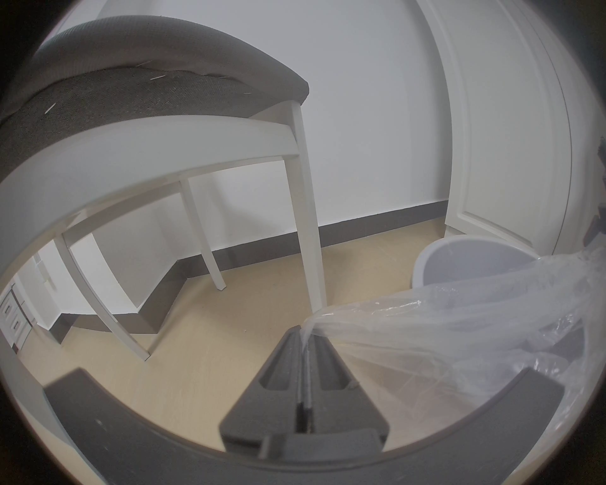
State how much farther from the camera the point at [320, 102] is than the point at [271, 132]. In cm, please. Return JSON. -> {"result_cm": 30.6}
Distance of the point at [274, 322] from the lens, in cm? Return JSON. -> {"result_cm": 38.1}
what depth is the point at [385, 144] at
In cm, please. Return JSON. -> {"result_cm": 54.3}
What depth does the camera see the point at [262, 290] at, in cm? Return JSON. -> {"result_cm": 49.7}
